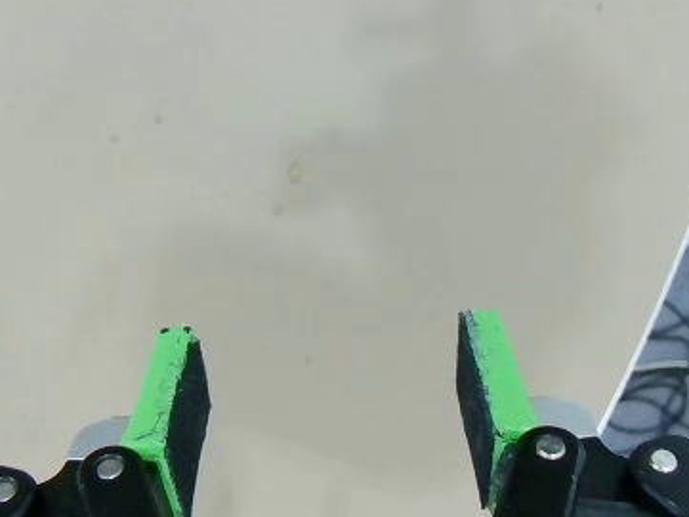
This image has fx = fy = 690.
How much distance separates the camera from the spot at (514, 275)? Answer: 37.3 centimetres
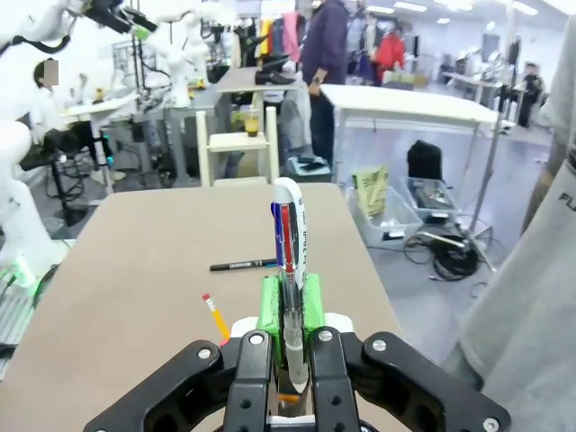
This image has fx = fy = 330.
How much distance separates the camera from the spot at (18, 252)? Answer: 59.1 centimetres
